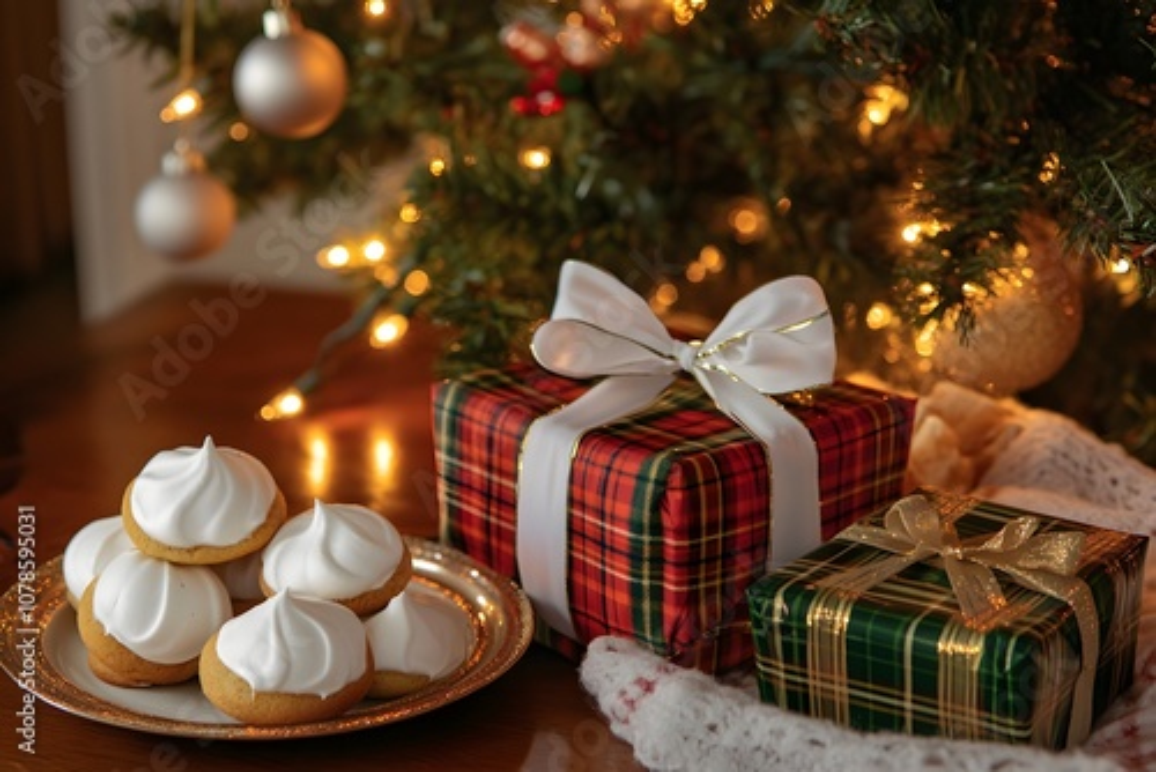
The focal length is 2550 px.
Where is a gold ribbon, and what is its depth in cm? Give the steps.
Position in the image: (979, 576)
Edge pixels: (851, 525), (1099, 632)
Apparent span = √((1099 - 851)² + (632 - 525)²) = 270 px
True span ≈ 9.6 cm
Depth = focal length × true span / apparent span = 2550 × 9.6 / 270 = 90.7 cm
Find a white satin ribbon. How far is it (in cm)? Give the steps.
Position in the image: (641, 373)
Edge pixels: (521, 479), (831, 322)
Apparent span = √((831 - 521)² + (479 - 322)²) = 347 px
True span ≈ 13.5 cm
Depth = focal length × true span / apparent span = 2550 × 13.5 / 347 = 99.2 cm
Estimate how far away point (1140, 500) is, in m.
1.090
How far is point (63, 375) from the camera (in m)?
1.373
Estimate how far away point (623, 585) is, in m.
0.950
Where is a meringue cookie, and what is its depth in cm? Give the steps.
Position in the image: (287, 662)
Edge pixels: (202, 676), (368, 648)
Apparent span = √((368 - 202)² + (676 - 648)²) = 168 px
True span ≈ 5.9 cm
Depth = focal length × true span / apparent span = 2550 × 5.9 / 168 = 89.6 cm
